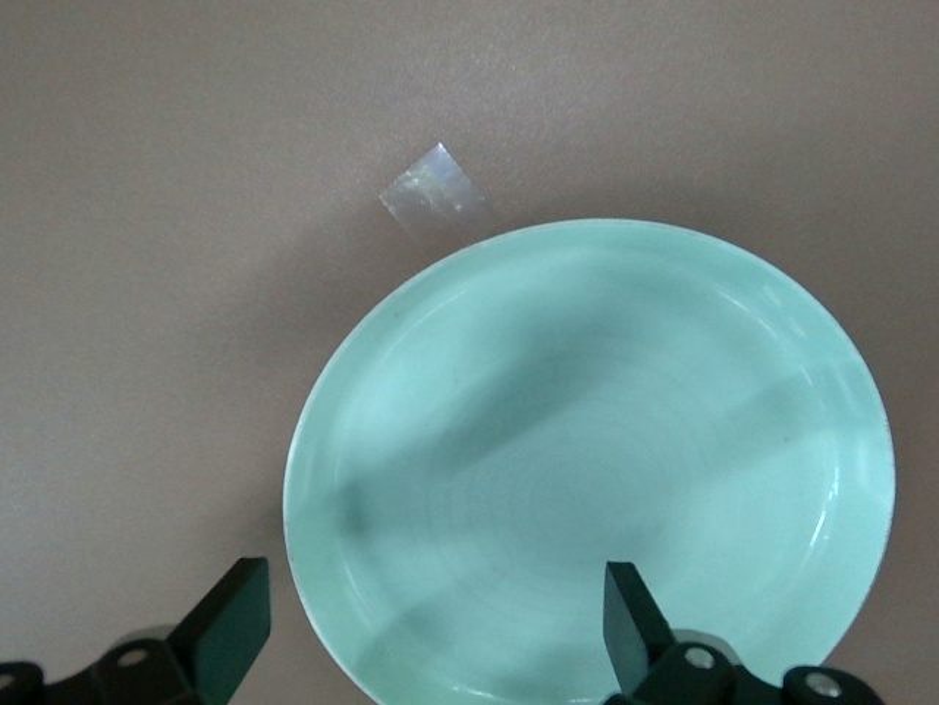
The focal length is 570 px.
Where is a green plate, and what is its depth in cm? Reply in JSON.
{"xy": [587, 470], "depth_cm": 18.1}
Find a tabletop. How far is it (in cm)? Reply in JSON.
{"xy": [178, 176], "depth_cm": 16.2}
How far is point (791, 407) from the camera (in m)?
0.17
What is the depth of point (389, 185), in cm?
16.2
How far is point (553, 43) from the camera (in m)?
0.15
